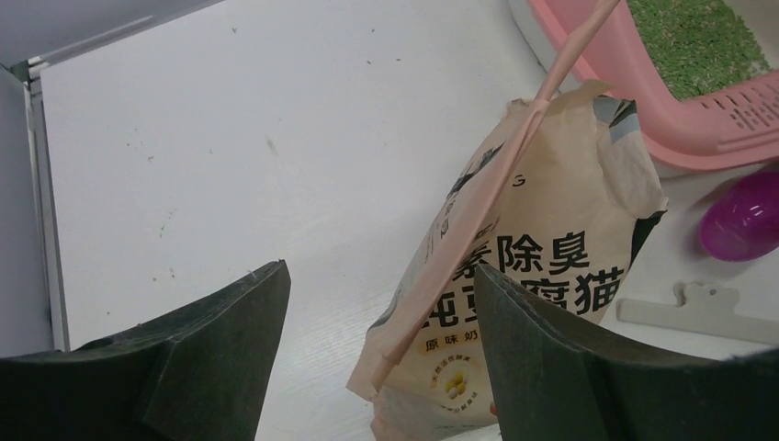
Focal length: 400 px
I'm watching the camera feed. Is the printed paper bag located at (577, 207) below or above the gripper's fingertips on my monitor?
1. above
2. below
1
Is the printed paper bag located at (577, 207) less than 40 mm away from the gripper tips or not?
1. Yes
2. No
2
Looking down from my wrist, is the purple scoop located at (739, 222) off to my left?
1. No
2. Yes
1
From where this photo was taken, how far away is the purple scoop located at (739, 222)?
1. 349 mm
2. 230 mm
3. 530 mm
1
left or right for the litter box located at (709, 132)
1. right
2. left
1
